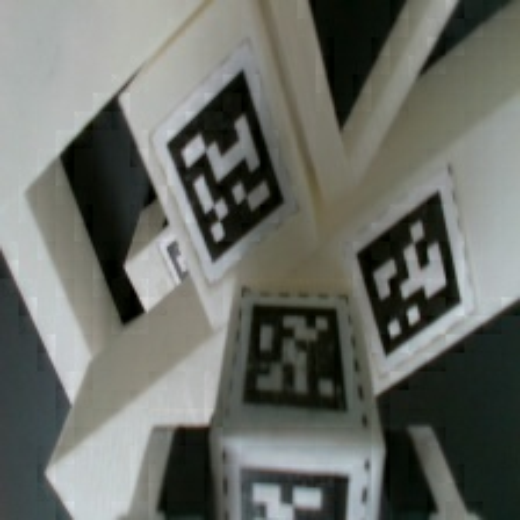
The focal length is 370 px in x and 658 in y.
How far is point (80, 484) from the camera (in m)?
0.12
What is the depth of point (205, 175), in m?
0.09
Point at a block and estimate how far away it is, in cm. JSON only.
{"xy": [295, 435], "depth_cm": 6.4}
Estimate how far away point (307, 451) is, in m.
0.06
